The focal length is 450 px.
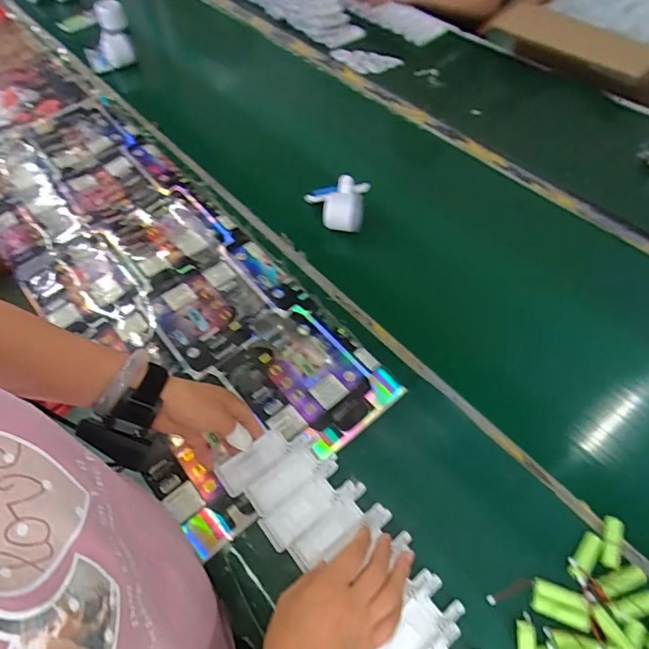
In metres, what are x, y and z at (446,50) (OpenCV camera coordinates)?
(0.269, -0.606, 1.001)

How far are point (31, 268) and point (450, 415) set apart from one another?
2.259ft

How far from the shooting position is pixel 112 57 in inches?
43.75

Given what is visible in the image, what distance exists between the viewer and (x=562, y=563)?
466 millimetres

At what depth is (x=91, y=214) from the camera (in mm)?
804

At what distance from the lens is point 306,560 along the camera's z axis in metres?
0.473

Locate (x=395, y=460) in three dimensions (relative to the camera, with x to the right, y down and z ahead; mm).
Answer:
(83, 160, 530)

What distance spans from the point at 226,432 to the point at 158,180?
0.571 meters

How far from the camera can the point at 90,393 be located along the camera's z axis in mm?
408

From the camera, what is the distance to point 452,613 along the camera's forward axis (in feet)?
1.455

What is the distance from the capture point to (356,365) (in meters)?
0.608

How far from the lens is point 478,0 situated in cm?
118.9

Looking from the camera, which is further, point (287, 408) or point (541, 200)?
point (541, 200)

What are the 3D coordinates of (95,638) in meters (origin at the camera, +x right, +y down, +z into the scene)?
(-0.102, 0.140, 0.201)

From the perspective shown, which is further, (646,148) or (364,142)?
(364,142)

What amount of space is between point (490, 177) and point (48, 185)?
84.2 centimetres

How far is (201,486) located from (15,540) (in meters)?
0.329

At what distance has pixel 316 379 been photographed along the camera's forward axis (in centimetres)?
60.2

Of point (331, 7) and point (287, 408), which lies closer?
point (287, 408)

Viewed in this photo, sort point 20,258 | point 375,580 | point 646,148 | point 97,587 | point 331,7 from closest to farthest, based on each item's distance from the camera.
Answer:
point 97,587
point 375,580
point 20,258
point 646,148
point 331,7

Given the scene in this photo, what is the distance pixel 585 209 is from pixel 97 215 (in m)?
0.846

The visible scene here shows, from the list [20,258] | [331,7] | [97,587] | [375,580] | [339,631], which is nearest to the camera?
[97,587]

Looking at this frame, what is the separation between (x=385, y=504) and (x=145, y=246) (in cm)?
55.3
